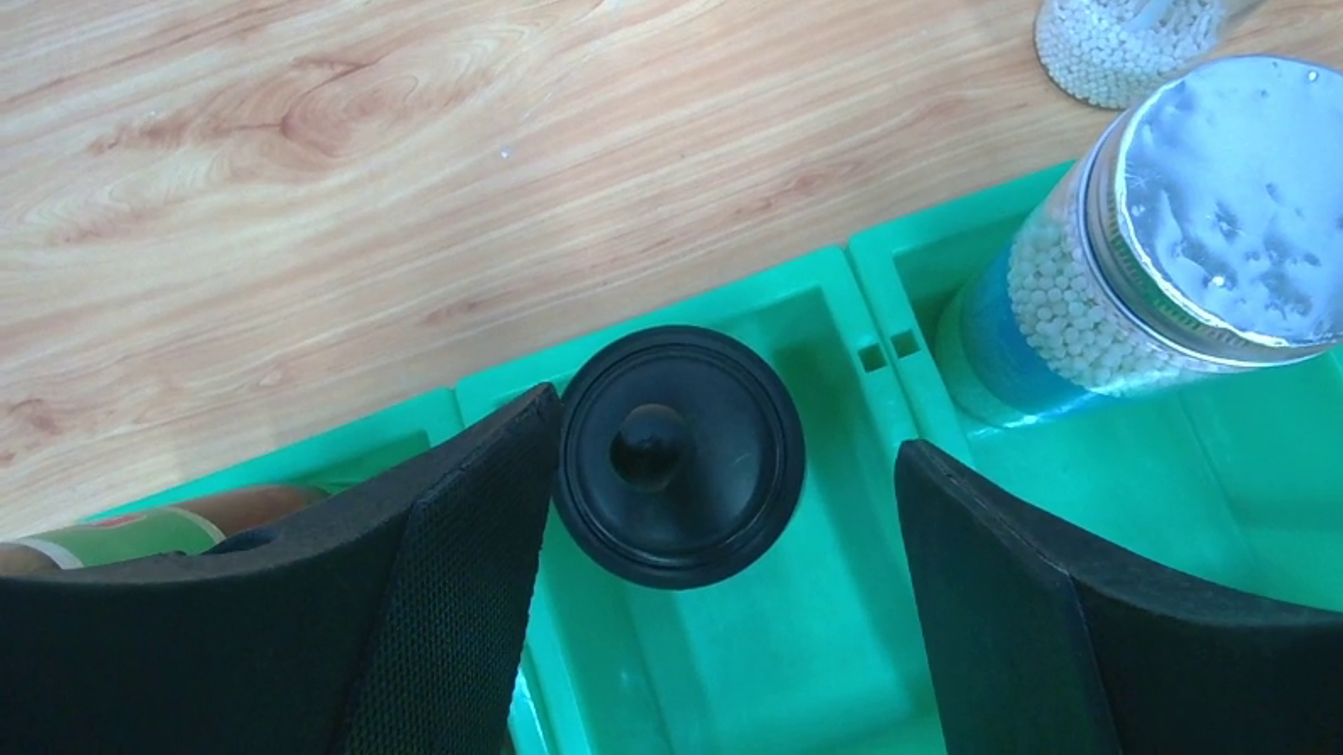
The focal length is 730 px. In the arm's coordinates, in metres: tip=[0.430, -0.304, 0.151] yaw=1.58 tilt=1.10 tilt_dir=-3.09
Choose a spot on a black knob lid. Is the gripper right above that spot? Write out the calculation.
Black knob lid: pixel (683, 443)
Spot straight below the gripper: (731, 454)
Offset right in the image: about -0.010 m
Offset up in the image: about 0.002 m
Image right, in the arm's axes = (cos(yaw), sin(yaw)) = (cos(1.58), sin(1.58)) = (-0.009, 1.000)
Image up, in the arm's axes = (-sin(yaw), cos(yaw)) = (-1.000, -0.009)
Move = offset right * image right + offset up * image up = -0.010 * (-0.009, 1.000) + 0.002 * (-1.000, -0.009) = (-0.002, -0.010) m
New position = tip + move = (0.430, -0.304) + (-0.002, -0.010) = (0.428, -0.314) m
Distance to move = sqrt((-0.002)^2 + (-0.010)^2) = 0.010 m
Lined up (within 0.02 m)? 0.010 < 0.02, so yes
